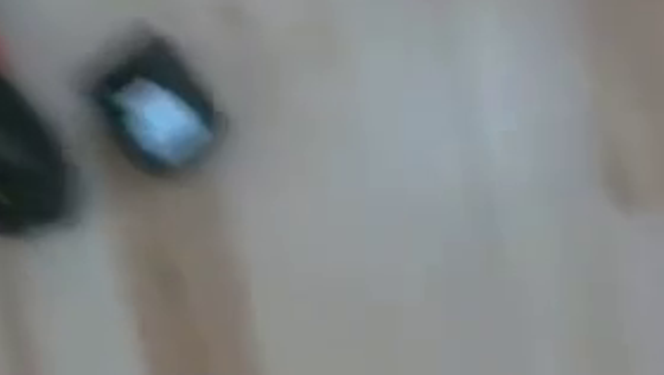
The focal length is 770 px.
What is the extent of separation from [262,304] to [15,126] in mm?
101

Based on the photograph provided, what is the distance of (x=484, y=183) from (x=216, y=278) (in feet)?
0.336

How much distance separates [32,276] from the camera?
10.17 inches

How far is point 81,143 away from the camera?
26.4 centimetres

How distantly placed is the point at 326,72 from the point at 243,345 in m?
0.101

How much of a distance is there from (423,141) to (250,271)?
7.8 cm

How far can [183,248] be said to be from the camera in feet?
0.874

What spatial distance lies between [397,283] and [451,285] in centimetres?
2.0

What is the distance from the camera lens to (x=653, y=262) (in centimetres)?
29.1

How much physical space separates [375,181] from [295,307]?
0.175ft

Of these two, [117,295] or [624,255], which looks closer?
[117,295]

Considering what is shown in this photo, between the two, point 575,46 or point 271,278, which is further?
point 575,46

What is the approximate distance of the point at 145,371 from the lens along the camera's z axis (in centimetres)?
26.1

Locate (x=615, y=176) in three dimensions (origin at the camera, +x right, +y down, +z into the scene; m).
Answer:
(0.104, -0.003, 0.291)

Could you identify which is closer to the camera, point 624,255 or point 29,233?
point 29,233

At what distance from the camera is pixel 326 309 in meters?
0.272

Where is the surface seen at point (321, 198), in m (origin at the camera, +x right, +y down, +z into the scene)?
(-0.004, 0.004, 0.275)

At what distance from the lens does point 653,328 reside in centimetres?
28.9

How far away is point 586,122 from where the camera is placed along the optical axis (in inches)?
11.46

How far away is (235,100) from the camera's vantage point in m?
0.273

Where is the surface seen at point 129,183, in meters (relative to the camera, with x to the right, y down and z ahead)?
(-0.071, -0.001, 0.265)
